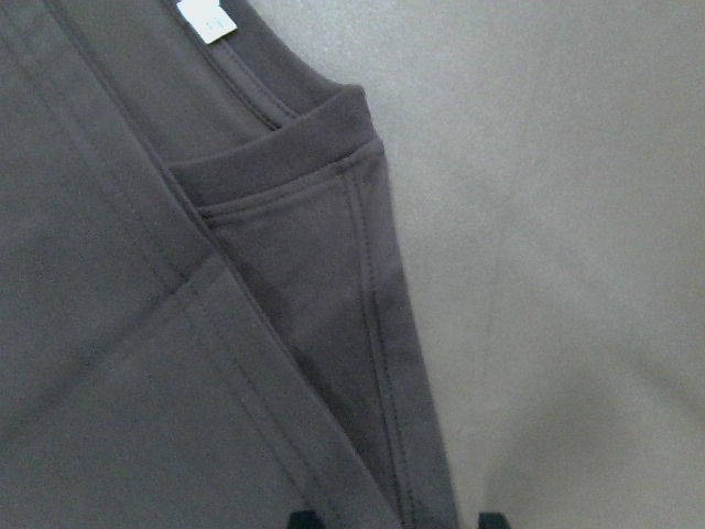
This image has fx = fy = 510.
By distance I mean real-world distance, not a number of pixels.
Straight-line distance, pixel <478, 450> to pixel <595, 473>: 3.5 cm.
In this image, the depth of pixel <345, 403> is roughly 16.1 cm.
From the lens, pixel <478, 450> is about 15.6 cm away.
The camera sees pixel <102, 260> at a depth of 17.3 cm.
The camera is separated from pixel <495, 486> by 15.4 cm.
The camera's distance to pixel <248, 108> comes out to 17.3 cm.
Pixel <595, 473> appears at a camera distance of 15.2 cm.
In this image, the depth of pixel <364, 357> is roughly 16.2 cm.
